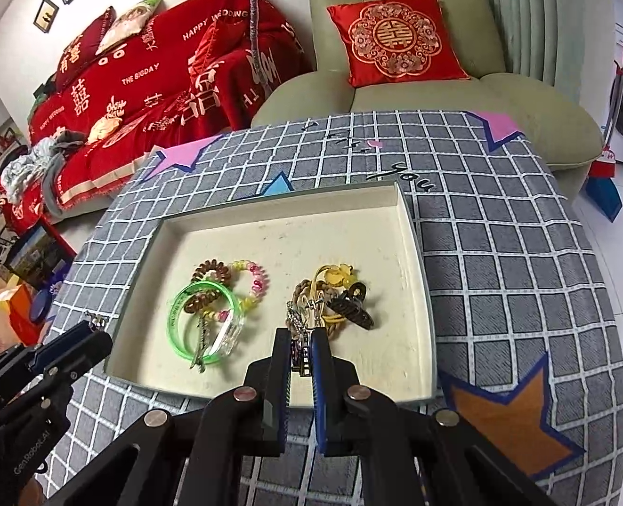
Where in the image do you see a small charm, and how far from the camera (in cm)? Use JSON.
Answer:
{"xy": [300, 358], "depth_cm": 11.3}

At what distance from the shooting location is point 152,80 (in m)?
1.253

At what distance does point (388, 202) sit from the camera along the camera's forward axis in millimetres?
296

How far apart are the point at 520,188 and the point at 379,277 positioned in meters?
0.228

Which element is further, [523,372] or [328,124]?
[328,124]

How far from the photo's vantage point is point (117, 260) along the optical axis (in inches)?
14.12

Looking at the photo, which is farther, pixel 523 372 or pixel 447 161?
pixel 447 161

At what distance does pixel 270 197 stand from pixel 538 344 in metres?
0.298

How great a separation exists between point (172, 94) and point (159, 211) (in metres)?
1.295

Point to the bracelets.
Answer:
(207, 315)

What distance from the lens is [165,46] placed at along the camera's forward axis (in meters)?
1.134

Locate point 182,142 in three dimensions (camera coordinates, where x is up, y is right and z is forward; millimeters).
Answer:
(400, -455, 913)

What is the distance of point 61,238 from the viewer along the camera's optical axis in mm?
570

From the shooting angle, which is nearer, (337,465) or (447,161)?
(337,465)

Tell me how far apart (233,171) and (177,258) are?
166 millimetres

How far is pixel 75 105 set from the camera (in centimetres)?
136.4

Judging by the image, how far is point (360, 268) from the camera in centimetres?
26.2

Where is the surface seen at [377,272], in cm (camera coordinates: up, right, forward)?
(-1.7, 5.9, 25.5)

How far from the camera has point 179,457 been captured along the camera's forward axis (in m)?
0.058
